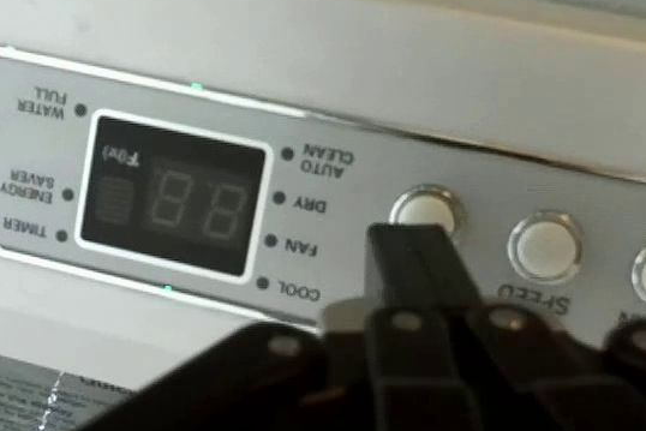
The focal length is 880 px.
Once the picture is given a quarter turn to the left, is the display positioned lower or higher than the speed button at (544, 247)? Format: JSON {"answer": "lower"}
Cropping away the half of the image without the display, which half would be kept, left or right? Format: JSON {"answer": "left"}
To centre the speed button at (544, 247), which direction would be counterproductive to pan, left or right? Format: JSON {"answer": "left"}
